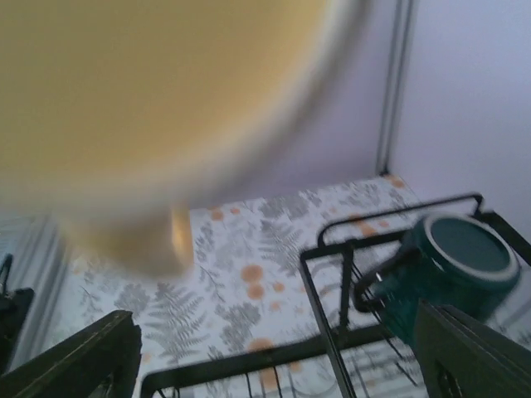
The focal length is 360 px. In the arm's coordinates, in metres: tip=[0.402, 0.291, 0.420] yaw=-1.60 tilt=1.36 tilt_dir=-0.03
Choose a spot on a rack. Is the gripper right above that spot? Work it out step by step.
Rack: at (333, 344)
Spot straight below the gripper: below the image
Offset right in the image ~ 0.033 m
Offset up in the image ~ 0.087 m
Image right, in the arm's axes = (cos(yaw), sin(yaw)) = (cos(-1.60), sin(-1.60)) = (-0.029, -1.000)
Image up, in the arm's axes = (-sin(yaw), cos(yaw)) = (1.000, -0.029)
Move = offset right * image right + offset up * image up = 0.033 * (-0.029, -1.000) + 0.087 * (1.000, -0.029) = (0.086, -0.036) m
Target = tip + move = (0.402, 0.291) + (0.086, -0.036) = (0.488, 0.255) m
Length of the move = sqrt(0.086**2 + (-0.036)**2) = 0.093 m
Lined up (within 0.02 m)? 0.093 >= 0.02, so no
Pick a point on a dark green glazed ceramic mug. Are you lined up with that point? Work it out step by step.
Dark green glazed ceramic mug: at (453, 267)
Spot straight below the gripper: below the image
Offset right in the image ~ 0.114 m
Offset up in the image ~ 0.113 m
Image right, in the arm's axes = (cos(yaw), sin(yaw)) = (cos(-1.60), sin(-1.60)) = (-0.029, -1.000)
Image up, in the arm's axes = (-sin(yaw), cos(yaw)) = (1.000, -0.029)
Move = offset right * image right + offset up * image up = 0.114 * (-0.029, -1.000) + 0.113 * (1.000, -0.029) = (0.110, -0.117) m
Target = tip + move = (0.402, 0.291) + (0.110, -0.117) = (0.512, 0.174) m
Length of the move = sqrt(0.110**2 + (-0.117)**2) = 0.161 m
Lined up (within 0.02 m)? 0.161 >= 0.02, so no
